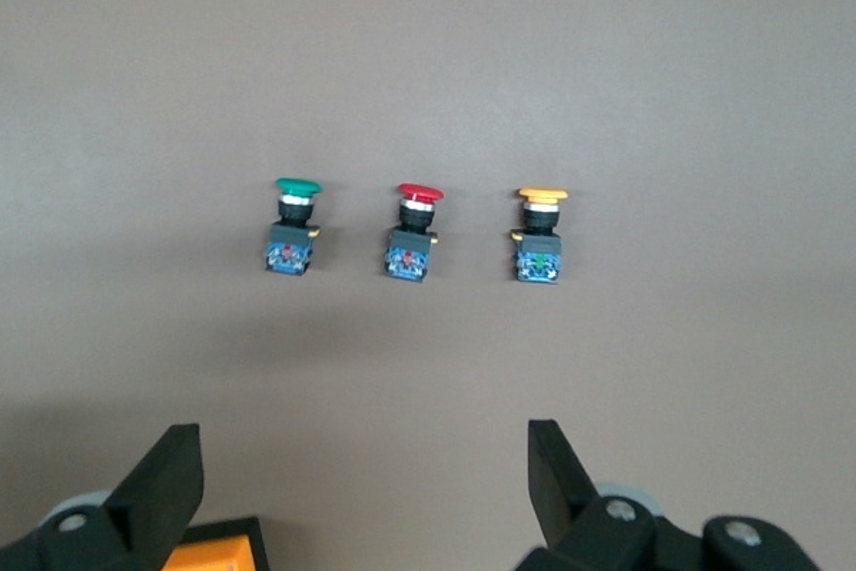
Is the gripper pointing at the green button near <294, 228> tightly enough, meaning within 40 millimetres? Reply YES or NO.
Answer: NO
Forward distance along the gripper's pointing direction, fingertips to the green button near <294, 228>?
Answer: Close to 30.1 centimetres.
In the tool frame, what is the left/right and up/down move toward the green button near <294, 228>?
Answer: It's 7.5 centimetres left and 2.7 centimetres up in the gripper's frame.
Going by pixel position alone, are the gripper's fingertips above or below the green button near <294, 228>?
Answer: In the picture, the gripper's fingertips are below the green button near <294, 228>.
